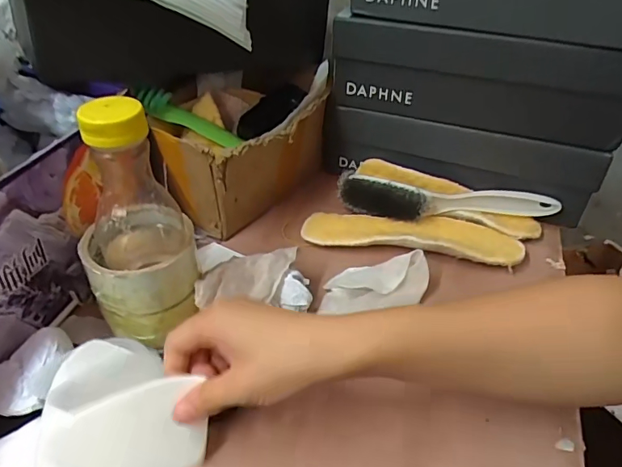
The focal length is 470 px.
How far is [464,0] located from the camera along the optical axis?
0.432 metres

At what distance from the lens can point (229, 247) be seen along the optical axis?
48.8 centimetres

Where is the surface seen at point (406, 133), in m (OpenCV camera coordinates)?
(0.108, -0.112, 0.530)

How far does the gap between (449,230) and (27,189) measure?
0.383 metres

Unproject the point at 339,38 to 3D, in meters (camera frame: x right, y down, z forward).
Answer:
(0.030, -0.202, 0.486)

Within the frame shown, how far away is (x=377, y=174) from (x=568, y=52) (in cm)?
22.3

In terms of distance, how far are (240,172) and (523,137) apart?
292 mm

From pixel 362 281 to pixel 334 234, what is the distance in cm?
7.7

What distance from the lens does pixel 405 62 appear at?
0.479 m

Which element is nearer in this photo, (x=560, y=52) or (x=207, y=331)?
(x=207, y=331)

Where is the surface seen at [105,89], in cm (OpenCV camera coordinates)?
(-18.8, -13.2, 43.0)

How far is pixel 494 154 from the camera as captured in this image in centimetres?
50.3

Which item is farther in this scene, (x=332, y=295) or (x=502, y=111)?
(x=502, y=111)

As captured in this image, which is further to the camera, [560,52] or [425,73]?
[425,73]

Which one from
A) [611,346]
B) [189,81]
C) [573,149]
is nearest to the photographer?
[611,346]

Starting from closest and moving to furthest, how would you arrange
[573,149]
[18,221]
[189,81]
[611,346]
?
1. [611,346]
2. [18,221]
3. [573,149]
4. [189,81]

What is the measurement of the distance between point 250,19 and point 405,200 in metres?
0.239

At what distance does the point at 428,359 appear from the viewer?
0.278 meters

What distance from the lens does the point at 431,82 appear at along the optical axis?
488 mm

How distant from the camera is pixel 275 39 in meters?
0.490

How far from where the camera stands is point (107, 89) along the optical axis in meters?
0.430

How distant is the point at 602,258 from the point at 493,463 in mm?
813

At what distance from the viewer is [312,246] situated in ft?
1.597
